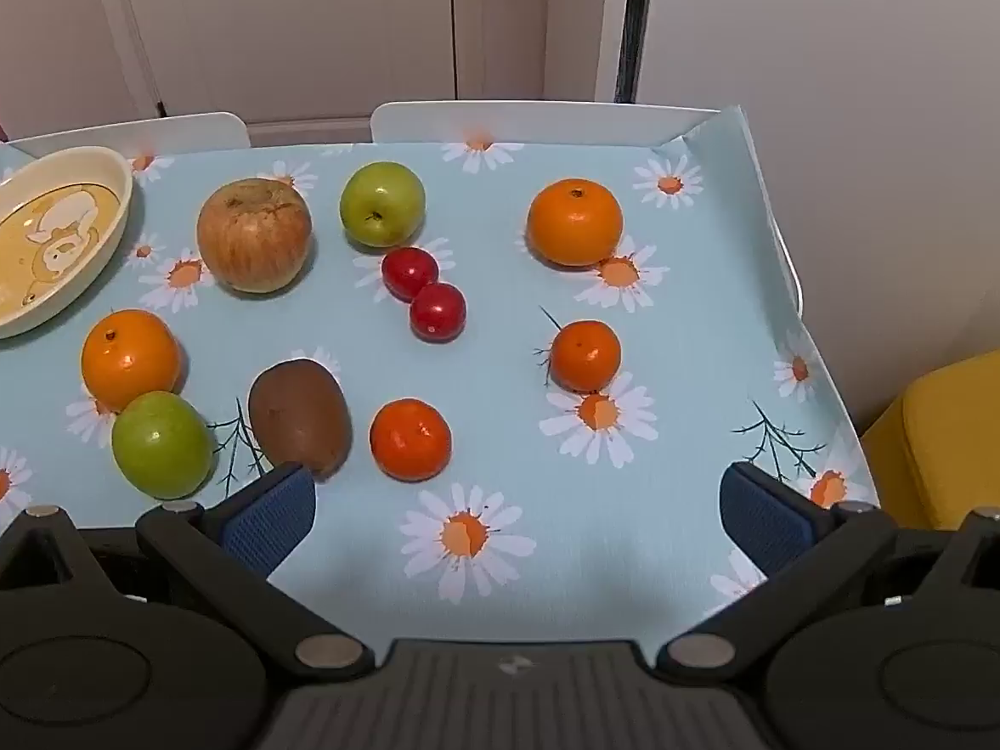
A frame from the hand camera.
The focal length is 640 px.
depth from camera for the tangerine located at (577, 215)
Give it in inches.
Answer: 14.7 inches
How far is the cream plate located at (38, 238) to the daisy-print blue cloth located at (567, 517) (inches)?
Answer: 17.9 inches
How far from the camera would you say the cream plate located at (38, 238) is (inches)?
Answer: 16.0 inches
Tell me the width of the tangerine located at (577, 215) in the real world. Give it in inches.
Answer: 2.3 inches
